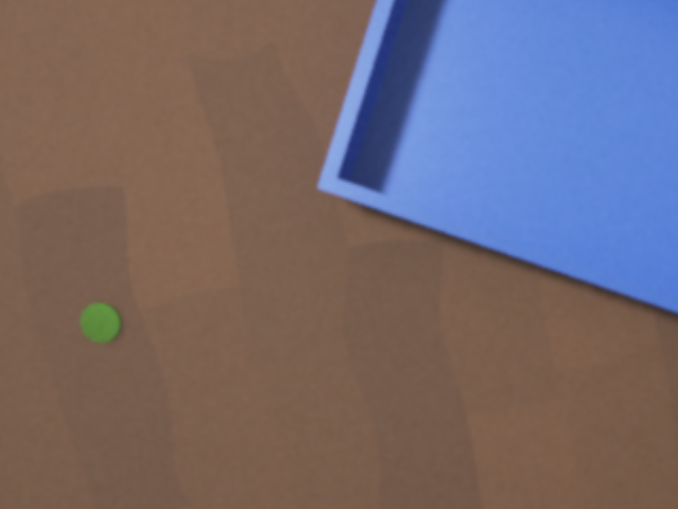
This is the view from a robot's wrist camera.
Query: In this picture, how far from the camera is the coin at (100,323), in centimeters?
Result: Around 42.3 centimeters.
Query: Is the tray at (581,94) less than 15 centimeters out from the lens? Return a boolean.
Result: False
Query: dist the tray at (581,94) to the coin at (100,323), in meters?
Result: Around 0.283 meters.
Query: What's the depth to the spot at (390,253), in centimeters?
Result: Around 39.5 centimeters.
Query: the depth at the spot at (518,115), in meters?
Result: Around 0.377 meters.
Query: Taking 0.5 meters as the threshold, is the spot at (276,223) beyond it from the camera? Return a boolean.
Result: False
